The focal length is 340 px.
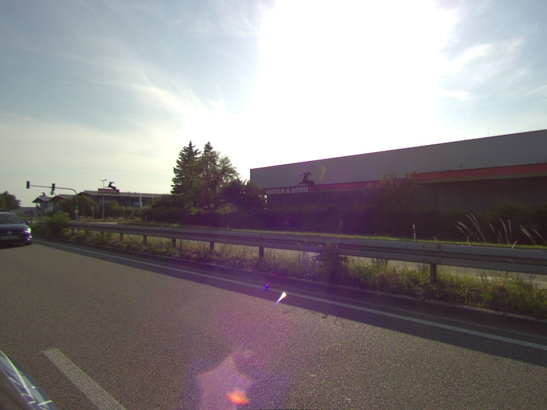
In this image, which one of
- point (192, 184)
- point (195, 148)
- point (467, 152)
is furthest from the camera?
point (195, 148)

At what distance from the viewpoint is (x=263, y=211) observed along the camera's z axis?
43.6 m

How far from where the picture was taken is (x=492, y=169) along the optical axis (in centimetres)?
2885

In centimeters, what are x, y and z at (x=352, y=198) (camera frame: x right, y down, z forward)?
(1020, -83, 4343)

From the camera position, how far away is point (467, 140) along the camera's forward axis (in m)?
33.9

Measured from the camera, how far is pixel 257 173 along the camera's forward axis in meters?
55.7

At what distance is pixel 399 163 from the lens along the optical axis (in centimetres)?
3897

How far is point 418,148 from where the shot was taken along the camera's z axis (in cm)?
3743

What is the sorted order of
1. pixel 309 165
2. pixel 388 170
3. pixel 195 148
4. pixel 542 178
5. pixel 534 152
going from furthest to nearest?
pixel 195 148 → pixel 309 165 → pixel 388 170 → pixel 534 152 → pixel 542 178

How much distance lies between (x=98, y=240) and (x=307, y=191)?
1433 inches

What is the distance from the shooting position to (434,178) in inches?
1268

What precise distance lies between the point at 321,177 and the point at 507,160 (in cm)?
2169

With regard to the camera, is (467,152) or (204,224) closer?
(467,152)

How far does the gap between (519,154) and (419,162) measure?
919cm

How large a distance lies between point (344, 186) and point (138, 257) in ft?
119

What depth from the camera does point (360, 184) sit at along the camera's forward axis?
140 feet

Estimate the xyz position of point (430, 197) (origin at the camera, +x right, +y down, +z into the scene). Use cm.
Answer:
(1715, -80, 3656)

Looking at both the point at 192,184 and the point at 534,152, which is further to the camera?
the point at 192,184

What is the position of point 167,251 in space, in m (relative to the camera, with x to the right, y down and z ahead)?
(-3.13, 1.34, 10.24)

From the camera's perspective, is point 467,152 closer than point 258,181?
Yes

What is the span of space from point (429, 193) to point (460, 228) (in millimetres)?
11583

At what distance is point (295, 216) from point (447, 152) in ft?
57.0

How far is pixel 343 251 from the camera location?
629 cm
